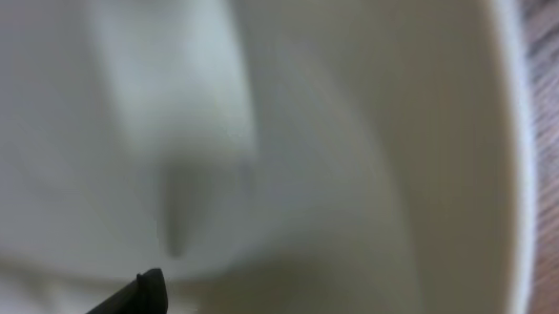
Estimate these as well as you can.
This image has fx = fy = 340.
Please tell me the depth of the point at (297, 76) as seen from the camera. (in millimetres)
Its depth is about 80 mm.
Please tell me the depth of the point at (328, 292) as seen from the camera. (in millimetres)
Its depth is about 101 mm.
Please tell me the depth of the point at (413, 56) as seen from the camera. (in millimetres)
Its depth is about 75 mm.
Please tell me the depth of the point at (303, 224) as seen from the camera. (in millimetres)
Its depth is about 94 mm.
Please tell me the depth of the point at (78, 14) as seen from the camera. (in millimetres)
Its depth is about 81 mm.
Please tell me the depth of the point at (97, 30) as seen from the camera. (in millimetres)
Its depth is about 82 mm.
